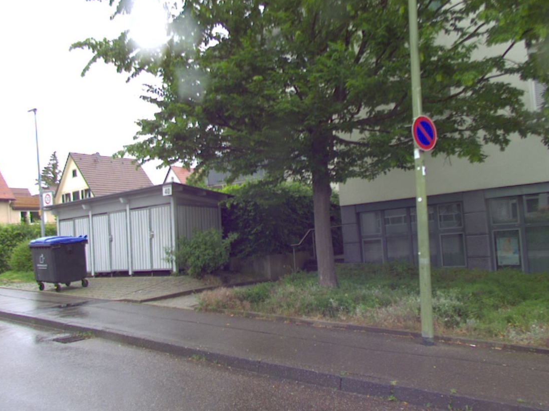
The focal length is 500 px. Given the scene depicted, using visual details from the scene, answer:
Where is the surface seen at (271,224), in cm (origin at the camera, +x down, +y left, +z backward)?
(50, 9, -1349)

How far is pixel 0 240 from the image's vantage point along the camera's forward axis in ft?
70.4

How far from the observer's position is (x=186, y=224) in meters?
12.7

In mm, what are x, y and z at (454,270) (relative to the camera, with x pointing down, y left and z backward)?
(1340, -3750, -10734)

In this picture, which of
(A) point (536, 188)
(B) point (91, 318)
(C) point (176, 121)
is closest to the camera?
(C) point (176, 121)

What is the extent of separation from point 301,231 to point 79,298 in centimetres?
656

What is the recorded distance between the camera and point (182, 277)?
1201 cm

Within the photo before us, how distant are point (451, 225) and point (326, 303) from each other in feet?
19.5

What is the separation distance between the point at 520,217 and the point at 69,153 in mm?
50816

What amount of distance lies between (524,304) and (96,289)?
905 centimetres

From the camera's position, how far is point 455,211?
1224 cm

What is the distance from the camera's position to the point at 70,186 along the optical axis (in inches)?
2127

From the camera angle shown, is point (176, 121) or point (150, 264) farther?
point (150, 264)

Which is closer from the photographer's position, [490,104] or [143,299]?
[490,104]

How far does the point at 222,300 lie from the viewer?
8286 millimetres

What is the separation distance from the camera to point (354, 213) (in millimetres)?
13373

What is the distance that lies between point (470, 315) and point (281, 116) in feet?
13.0

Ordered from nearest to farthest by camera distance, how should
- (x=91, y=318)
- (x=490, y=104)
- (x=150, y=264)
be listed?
(x=490, y=104) → (x=150, y=264) → (x=91, y=318)

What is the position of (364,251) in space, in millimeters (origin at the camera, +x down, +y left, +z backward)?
(1182, -2357, -13348)

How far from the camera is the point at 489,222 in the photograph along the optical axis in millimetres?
11578

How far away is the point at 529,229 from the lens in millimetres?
11287

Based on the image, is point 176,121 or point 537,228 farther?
point 537,228

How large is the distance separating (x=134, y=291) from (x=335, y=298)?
17.4 ft
